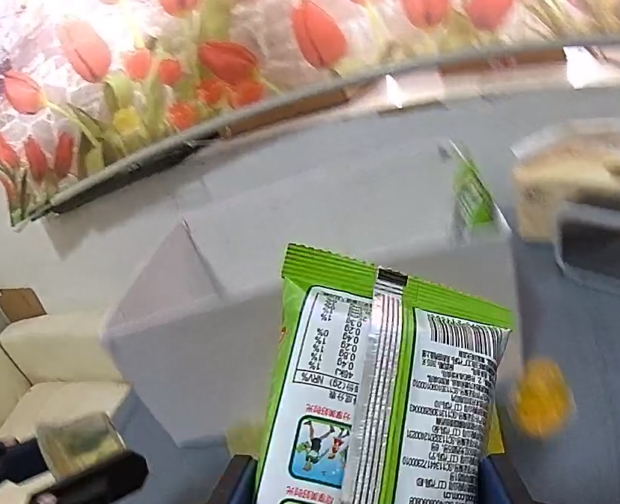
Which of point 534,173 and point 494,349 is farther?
point 534,173

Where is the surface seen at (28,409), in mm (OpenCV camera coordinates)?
(-784, 376, 1036)

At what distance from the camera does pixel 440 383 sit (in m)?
0.109

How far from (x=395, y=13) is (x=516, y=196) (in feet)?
0.932

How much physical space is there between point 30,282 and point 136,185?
564 mm

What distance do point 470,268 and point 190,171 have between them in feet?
1.956

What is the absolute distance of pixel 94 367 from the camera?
99.5cm

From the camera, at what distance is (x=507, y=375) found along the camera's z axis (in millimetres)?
289

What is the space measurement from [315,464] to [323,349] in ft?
0.096

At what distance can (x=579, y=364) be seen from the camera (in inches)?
10.96

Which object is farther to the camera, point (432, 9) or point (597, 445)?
point (432, 9)

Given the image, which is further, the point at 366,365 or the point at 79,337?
the point at 79,337

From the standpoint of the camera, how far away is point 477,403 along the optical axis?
0.107 meters

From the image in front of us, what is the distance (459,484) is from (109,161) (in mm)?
765

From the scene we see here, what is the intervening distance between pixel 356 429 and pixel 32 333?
1.252m

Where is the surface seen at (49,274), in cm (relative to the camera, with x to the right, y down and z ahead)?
(-66.4, 2.4, 104.2)

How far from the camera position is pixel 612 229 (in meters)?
0.310

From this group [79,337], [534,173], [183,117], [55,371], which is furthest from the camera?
[55,371]

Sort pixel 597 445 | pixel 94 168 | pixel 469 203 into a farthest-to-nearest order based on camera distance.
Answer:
1. pixel 94 168
2. pixel 469 203
3. pixel 597 445

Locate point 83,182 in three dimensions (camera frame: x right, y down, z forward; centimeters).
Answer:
(-40.1, -13.8, 74.8)

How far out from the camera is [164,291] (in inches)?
16.15

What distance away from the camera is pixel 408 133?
59.9cm

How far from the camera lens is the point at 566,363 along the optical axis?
0.284m
